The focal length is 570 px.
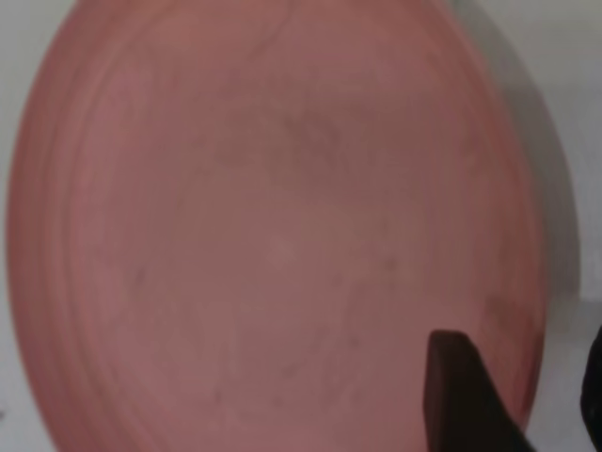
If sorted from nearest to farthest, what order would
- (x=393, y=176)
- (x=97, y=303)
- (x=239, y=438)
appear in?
(x=393, y=176)
(x=239, y=438)
(x=97, y=303)

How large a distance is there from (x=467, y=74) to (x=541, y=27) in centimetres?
2.0

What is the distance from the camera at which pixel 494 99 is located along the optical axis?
5.81 inches

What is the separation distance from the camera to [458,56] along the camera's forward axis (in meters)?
0.152

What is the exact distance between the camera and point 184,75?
201 millimetres

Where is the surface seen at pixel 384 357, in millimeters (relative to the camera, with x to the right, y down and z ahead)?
(26, 37, 167)

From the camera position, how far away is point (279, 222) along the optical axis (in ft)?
0.603

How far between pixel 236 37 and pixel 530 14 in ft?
0.297

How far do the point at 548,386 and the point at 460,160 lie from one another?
6.1 centimetres

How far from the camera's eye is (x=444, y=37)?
154 millimetres

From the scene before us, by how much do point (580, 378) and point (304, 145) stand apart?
0.323 ft

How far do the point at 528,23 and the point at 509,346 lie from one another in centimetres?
8.1

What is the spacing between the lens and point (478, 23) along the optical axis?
149 millimetres

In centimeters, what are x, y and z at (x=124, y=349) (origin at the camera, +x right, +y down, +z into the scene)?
(-6.6, 4.6, 22.2)

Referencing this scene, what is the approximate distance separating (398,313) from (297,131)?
0.064m

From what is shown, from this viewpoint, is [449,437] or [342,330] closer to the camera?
[449,437]

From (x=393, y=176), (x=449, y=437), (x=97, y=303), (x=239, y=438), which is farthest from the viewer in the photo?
(x=97, y=303)

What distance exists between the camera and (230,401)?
0.196 m

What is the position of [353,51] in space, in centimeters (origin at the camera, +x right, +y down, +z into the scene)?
(1.7, -5.2, 16.7)

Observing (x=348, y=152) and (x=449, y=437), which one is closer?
(x=449, y=437)

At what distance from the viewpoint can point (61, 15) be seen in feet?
0.796

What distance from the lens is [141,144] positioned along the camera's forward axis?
0.214 metres

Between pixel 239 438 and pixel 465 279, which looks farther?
pixel 239 438
